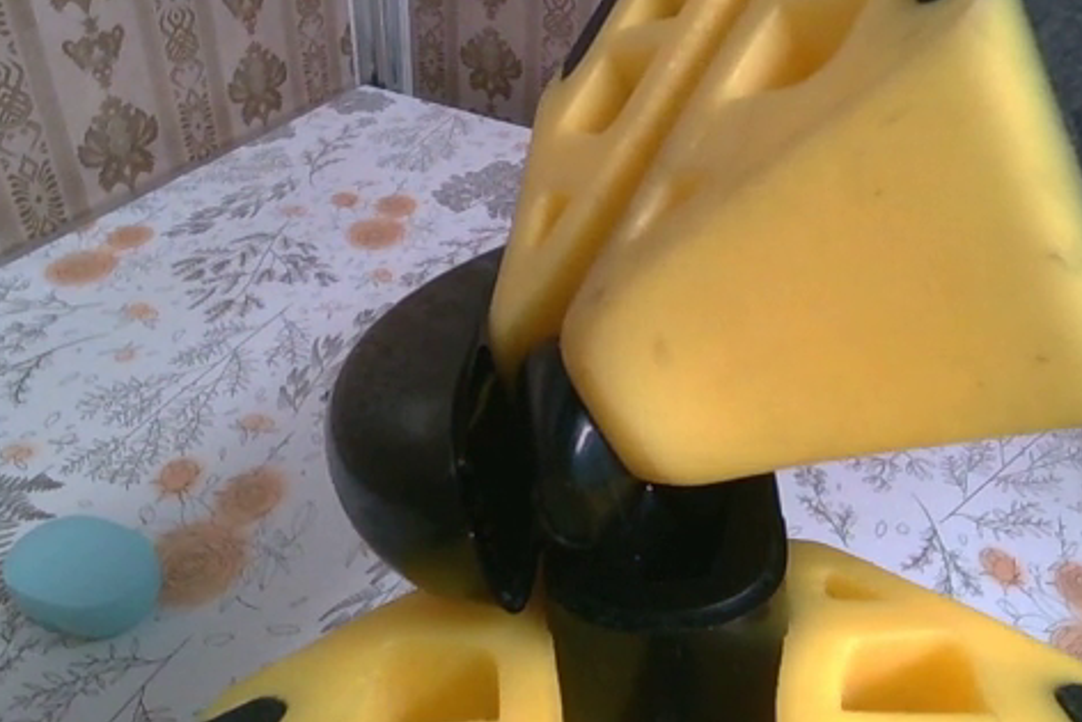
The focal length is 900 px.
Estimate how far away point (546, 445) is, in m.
0.07
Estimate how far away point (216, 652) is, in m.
0.36
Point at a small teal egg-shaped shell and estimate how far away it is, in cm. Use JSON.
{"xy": [81, 574], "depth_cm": 35.5}
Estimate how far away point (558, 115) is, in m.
0.09
